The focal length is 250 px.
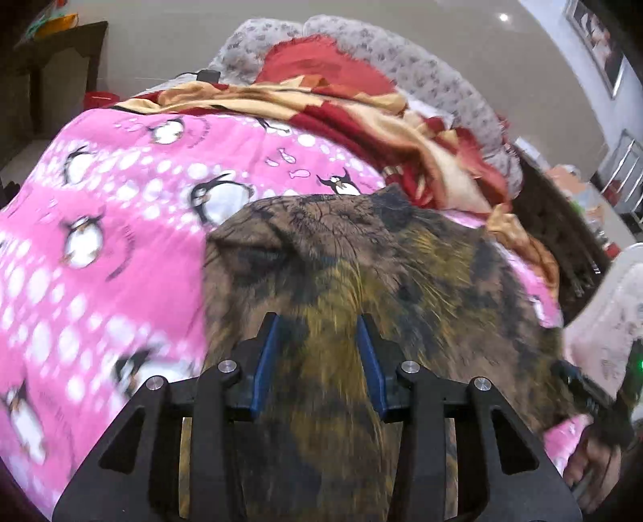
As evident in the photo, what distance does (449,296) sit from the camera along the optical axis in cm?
20.5

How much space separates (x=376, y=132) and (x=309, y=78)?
0.953 feet

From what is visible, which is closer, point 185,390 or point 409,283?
point 185,390

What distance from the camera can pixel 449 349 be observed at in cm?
18.8

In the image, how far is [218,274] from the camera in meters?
0.142

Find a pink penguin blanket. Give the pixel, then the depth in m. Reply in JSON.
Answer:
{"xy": [121, 225], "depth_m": 0.137}

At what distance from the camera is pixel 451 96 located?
2.124ft

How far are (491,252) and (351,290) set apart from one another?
0.200 m

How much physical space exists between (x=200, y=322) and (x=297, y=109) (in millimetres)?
244

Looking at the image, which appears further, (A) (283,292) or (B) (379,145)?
(B) (379,145)

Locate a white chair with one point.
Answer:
(611,305)

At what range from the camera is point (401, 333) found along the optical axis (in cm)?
17.6

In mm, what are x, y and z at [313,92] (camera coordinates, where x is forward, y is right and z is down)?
(354, -9, -294)

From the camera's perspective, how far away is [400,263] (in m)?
0.195

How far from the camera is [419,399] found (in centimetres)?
6.1

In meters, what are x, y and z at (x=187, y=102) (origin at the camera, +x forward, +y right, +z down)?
(0.219, -0.156, -0.190)

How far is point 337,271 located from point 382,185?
0.469ft

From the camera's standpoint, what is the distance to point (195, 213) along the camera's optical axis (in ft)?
0.554

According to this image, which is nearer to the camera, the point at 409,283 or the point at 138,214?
the point at 138,214
